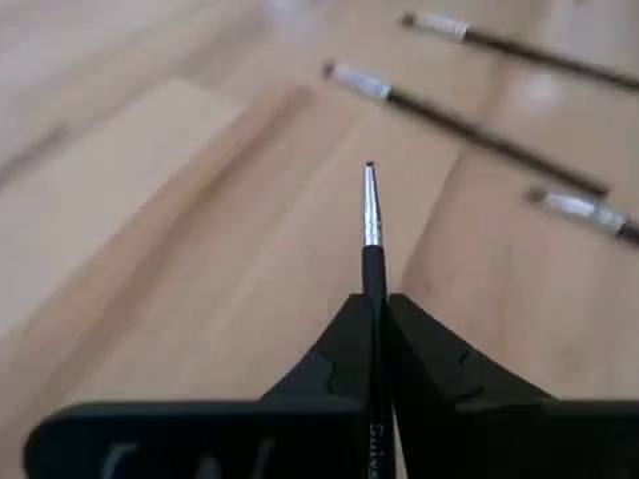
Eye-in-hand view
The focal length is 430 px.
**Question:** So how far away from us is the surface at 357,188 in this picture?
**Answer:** ~0.178 meters.

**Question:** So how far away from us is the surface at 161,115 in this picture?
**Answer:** ~0.193 meters.

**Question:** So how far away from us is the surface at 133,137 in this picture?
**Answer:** ~0.183 meters.

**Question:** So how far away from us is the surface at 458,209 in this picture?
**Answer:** ~0.176 meters.

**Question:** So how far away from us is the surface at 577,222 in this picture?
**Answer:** ~0.178 meters.

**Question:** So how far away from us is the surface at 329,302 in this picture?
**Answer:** ~0.145 meters.

